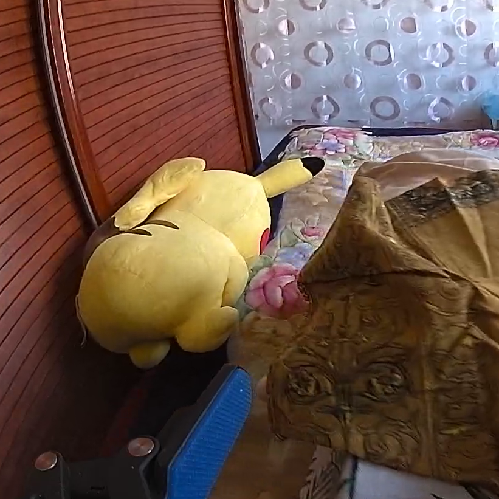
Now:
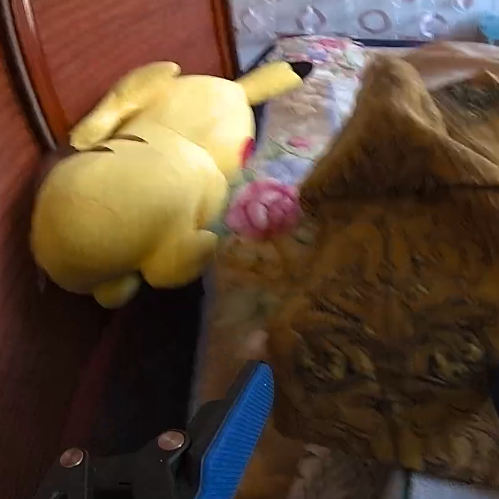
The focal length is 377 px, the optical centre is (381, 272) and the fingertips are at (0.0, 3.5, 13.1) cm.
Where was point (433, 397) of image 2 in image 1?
[372, 408]
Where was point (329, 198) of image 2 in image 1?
[316, 282]
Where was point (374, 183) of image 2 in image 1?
[342, 271]
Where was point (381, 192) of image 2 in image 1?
[347, 278]
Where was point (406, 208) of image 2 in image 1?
[361, 288]
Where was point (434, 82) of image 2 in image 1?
[399, 189]
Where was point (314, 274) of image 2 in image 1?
[303, 333]
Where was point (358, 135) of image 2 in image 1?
[334, 237]
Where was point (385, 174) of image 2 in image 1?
[348, 265]
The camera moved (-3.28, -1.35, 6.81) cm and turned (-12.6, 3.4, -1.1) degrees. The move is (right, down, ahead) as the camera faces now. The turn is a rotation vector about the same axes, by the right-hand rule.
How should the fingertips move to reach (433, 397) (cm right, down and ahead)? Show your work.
In image 1: (372, 408)
Lens distortion: small
Without the rotation = (372, 408) rotated by (12.6, -3.4, 1.1) degrees = (349, 320)
Disparity in x = 349 - 433 = -84 px
Pixels from centre = 349 - 381 = -32 px
Depth = (focal length * move right - pixels from centre * move ahead) / disparity = (377 * (-3.28) - (-32) * 6.81) / (-84) = (-1236.56 - (-217.92)) / (-84) = -1018.64 / (-84) = 12.1 cm
Right of the camera ≈ 1.8 cm
Down from the camera ≈ 4.2 cm
Offset = (right, down, depth) - fingertips = (1.8, 4.2, 12.1) - (0.0, 3.5, 13.1) = (1.8, 0.7, -1.0) cm
Between the fingers? yes
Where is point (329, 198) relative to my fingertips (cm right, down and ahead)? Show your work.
In image 1: (316, 282)
Lens distortion: small
Without the rotation = (316, 282) rotated by (12.6, -3.4, 1.1) degrees = (292, 196)
Disparity in x = 292 - 329 = -37 px
Pixels from centre = 292 - 381 = -89 px
Depth = (focal length * move right - pixels from centre * move ahead) / disparity = (377 * (-3.28) - (-89) * 6.81) / (-37) = (-1236.56 - (-606.09)) / (-37) = -630.47 / (-37) = 17.0 cm
Right of the camera = (x - centre x) * depth / focal length = (329 - 381) * 17.0 / 377 = -2.3 cm
Down from the camera = (y - centre y) * depth / focal length = (198 - 272) * 17.0 / 377 = -3.3 cm
Offset = (right, down, depth) - fingertips = (-2.3, -3.3, 17.0) - (0.0, 3.5, 13.1) = (-2.3, -6.8, 3.9) cm
Between the fingers? no
